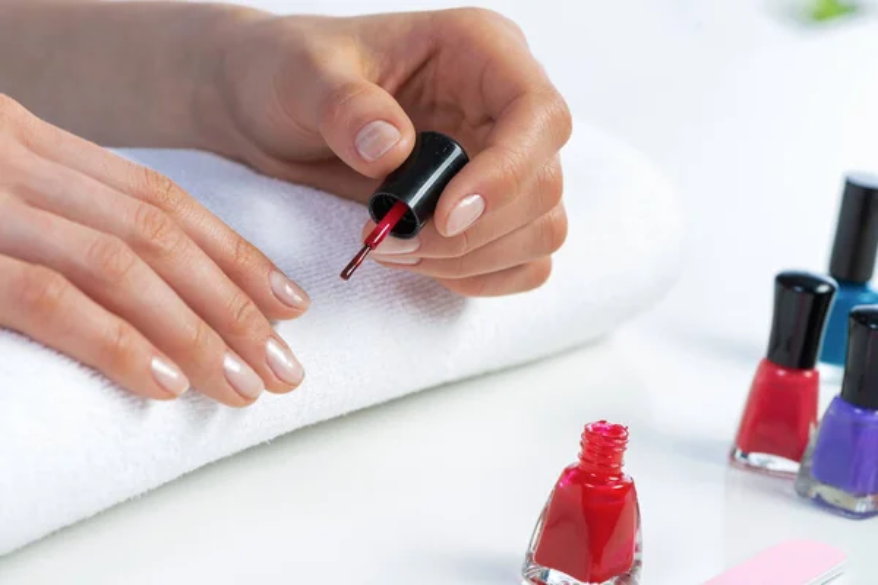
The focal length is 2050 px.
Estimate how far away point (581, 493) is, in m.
0.553
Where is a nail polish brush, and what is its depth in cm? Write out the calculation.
Pixel: (410, 192)
Endpoints: (344, 280), (452, 139)
Span in pixels = √((452 - 344)² + (280 - 139)²) = 178 px
Real span ≈ 4.9 cm
Depth = focal length · real span / span in pixels = 2050 · 4.9 / 178 = 56.4 cm
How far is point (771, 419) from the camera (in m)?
0.635
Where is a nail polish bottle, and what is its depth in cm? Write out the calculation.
Pixel: (786, 378)
Endpoints: (764, 471), (809, 274)
Span in pixels = √((809 - 764)² + (471 - 274)²) = 202 px
Real span ≈ 6.2 cm
Depth = focal length · real span / span in pixels = 2050 · 6.2 / 202 = 62.9 cm
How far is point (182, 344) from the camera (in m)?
0.564
